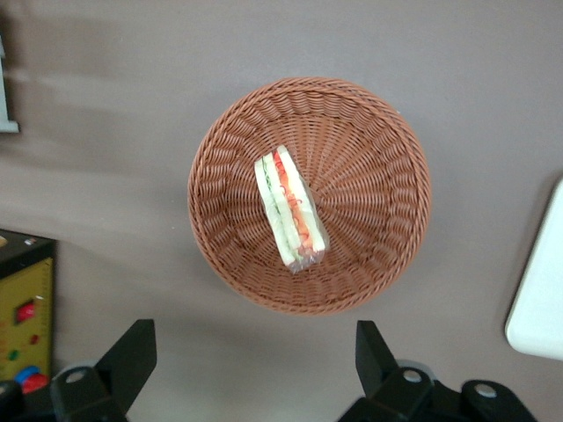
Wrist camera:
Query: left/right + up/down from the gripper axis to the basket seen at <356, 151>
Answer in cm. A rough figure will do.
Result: Shift 11 centimeters right and 9 centimeters up.
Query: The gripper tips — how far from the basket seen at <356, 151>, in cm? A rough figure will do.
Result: 32 centimeters from the fingertips.
